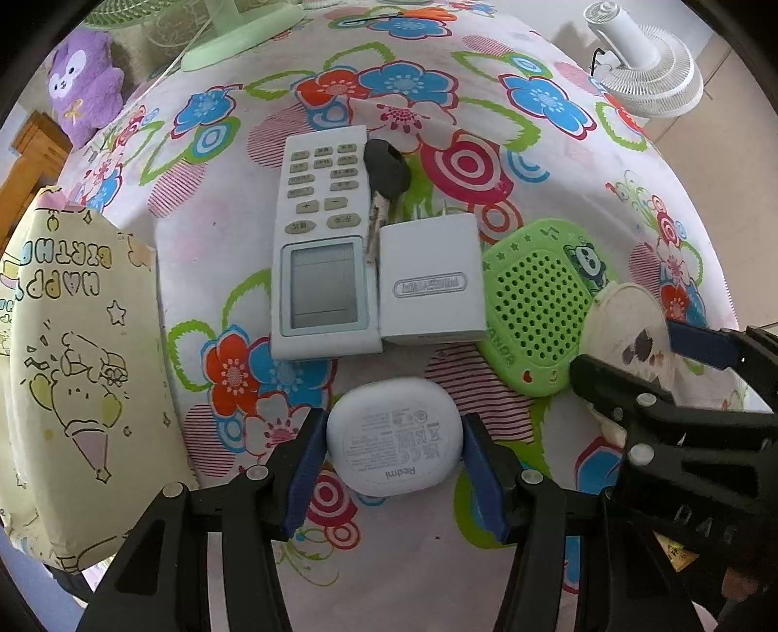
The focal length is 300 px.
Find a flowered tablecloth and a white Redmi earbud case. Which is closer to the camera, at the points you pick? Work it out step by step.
Flowered tablecloth: at (486, 112), depth ≈ 15.2 cm
White Redmi earbud case: at (395, 435), depth ≈ 10.3 cm
Comparison: 10.3 < 15.2
Answer: white Redmi earbud case
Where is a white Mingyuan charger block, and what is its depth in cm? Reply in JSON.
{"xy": [431, 279], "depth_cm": 10.5}
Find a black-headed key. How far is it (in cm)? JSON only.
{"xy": [386, 167], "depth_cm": 12.8}
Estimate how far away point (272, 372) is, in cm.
12.9
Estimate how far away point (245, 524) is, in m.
0.054
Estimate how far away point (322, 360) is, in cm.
12.9
